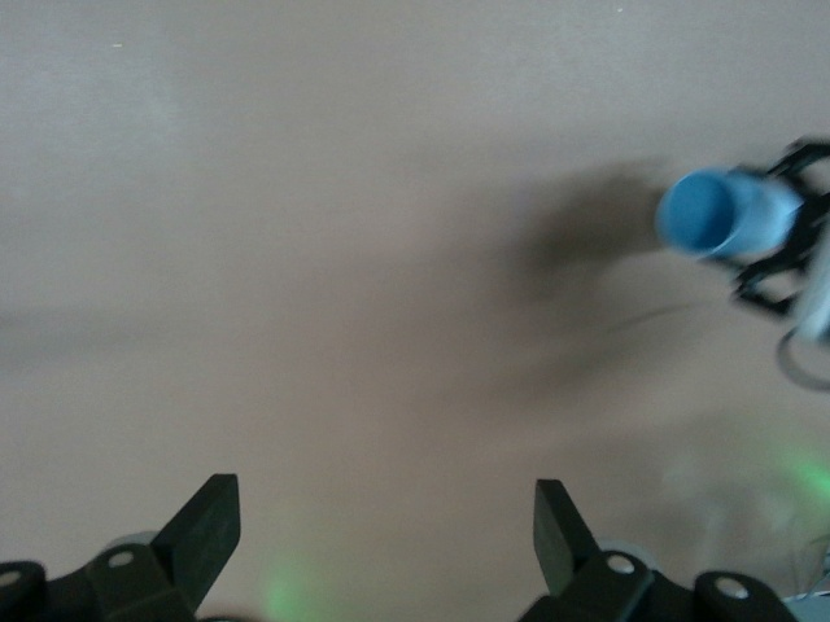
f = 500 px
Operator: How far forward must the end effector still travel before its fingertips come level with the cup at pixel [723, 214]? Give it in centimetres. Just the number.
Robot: 27.5
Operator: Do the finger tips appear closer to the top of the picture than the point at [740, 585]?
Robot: yes
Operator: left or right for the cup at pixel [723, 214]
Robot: right
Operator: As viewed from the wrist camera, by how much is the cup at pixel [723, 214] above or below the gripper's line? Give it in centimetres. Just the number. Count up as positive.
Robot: +12.6
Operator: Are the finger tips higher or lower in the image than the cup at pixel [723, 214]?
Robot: lower
